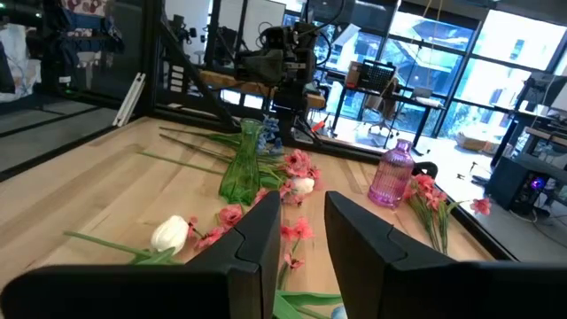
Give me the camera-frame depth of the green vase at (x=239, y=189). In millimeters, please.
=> Roughly 504 millimeters
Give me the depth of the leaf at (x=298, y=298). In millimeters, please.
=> Roughly 304 millimeters
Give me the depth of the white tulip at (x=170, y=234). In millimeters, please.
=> Roughly 311 millimeters
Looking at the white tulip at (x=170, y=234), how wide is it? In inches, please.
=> Roughly 1.7 inches
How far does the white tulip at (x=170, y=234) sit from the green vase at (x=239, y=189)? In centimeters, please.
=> Roughly 20.0 centimeters
